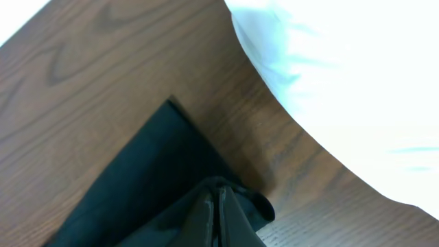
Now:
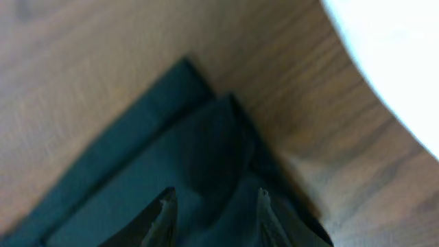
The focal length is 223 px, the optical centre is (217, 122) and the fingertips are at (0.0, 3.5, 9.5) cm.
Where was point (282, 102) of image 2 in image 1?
[233, 126]
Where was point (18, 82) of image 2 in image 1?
[47, 128]
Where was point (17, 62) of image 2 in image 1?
[46, 114]
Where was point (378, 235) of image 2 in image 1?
[304, 210]
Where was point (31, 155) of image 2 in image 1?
[58, 183]
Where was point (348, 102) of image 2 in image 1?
[274, 122]
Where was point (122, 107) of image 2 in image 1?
[126, 140]
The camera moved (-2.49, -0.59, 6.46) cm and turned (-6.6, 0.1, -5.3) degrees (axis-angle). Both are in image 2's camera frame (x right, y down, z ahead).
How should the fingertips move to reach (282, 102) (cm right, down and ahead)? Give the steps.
In image 1: (233, 126)
Lens distortion: small
With the camera's turn undone = (233, 126) rotated by (6.6, -0.1, 5.3) degrees = (233, 102)
Disparity in x = 233 - 282 = -49 px
Pixels from centre = 233 - 217 = 16 px
Depth = (focal length · move right - pixels from centre · move ahead) / disparity = (223 · (-2.49) - 16 · 6.46) / (-49) = (-555.27 - 103.36) / (-49) = -658.63 / (-49) = 13.4 cm
Right of the camera = (x - centre x) · depth / focal length = (282 - 217) · 13.4 / 223 = 3.9 cm
Down from the camera = (y - centre y) · depth / focal length = (102 - 122) · 13.4 / 223 = -1.2 cm
From the fingertips = (right, down, depth) - fingertips = (3.9, -1.2, 13.4) - (0.0, 3.5, 9.5) = (3.9, -4.7, 3.9) cm
Between the fingers? no
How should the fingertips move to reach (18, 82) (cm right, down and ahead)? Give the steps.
In image 1: (47, 128)
Lens distortion: small
With the camera's turn undone = (47, 128) rotated by (6.6, -0.1, 5.3) degrees = (46, 86)
Disparity in x = 46 - 18 = 28 px
Pixels from centre = 46 - 217 = -171 px
Depth = (focal length · move right - pixels from centre · move ahead) / disparity = (223 · (-2.49) - (-171) · 6.46) / 28 = (-555.27 - (-1104.66)) / 28 = 549.39 / 28 = 19.6 cm
Right of the camera ≈ -17.7 cm
Down from the camera ≈ -3.5 cm
From the fingertips = (right, down, depth) - fingertips = (-17.7, -3.5, 19.6) - (0.0, 3.5, 9.5) = (-17.7, -7.0, 10.1) cm
Between the fingers? no
